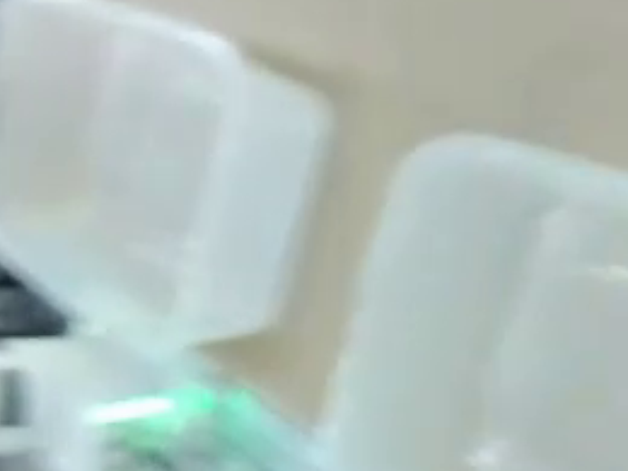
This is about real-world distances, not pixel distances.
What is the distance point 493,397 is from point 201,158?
305 millimetres

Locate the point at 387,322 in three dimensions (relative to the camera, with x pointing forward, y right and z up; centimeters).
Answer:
(42.8, 3.6, -4.3)

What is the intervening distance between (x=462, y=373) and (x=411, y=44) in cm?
20.4

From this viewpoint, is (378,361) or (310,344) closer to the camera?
(378,361)

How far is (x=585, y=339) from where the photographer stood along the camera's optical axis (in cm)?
44.6

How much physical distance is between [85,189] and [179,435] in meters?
0.28

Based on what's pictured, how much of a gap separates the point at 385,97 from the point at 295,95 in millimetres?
58

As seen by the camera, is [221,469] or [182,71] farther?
[221,469]

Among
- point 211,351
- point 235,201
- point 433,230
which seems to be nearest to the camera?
point 433,230

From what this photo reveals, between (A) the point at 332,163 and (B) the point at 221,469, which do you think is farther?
(B) the point at 221,469

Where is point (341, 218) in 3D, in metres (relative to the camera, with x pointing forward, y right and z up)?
(0.569, 0.018, 0.011)

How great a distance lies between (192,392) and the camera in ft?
2.89

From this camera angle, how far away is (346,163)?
0.57 meters

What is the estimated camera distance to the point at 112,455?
85.9 centimetres

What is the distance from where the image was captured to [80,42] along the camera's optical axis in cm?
80.9

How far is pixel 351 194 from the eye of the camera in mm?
565

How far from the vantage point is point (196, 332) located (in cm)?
53.7

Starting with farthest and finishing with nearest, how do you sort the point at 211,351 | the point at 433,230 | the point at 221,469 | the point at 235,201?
the point at 221,469 > the point at 211,351 > the point at 235,201 > the point at 433,230

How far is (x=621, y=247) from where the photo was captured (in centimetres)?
43.5

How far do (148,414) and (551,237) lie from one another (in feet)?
1.78

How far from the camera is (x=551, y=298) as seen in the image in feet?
1.51

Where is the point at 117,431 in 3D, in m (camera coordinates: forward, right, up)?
(0.856, -0.200, -0.195)

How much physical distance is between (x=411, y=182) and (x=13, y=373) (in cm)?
54.0
